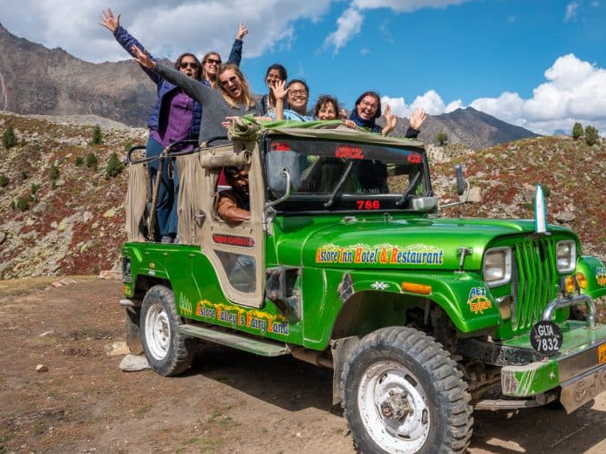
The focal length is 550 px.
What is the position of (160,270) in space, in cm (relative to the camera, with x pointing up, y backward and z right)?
(-52, -673, -169)

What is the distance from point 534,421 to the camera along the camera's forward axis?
492 cm

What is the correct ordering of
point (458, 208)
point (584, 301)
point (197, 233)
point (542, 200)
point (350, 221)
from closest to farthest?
point (542, 200) < point (584, 301) < point (350, 221) < point (197, 233) < point (458, 208)

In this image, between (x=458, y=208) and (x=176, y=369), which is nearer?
(x=176, y=369)

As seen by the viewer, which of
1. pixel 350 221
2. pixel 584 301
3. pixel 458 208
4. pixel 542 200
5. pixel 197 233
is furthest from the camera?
pixel 458 208

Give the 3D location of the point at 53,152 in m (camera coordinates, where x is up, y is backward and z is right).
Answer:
(4.61, -34.78, -15.24)

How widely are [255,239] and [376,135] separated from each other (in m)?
1.61

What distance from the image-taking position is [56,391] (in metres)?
6.37

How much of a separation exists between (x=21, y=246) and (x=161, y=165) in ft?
77.7

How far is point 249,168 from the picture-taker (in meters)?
5.09

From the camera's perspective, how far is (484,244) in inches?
143

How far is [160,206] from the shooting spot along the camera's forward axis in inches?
272

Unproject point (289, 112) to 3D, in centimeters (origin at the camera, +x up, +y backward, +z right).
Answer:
(133, -644, -16)

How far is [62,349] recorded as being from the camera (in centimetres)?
818

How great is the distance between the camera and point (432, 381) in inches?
143

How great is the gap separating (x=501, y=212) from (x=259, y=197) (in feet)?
52.9

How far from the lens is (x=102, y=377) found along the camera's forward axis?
686 cm

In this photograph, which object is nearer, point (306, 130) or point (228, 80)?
point (306, 130)

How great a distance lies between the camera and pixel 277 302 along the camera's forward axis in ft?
15.9

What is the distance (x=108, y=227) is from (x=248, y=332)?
22.5m

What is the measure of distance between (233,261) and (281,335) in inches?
36.5

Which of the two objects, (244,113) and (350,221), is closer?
(350,221)

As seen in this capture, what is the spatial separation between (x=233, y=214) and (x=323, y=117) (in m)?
2.26
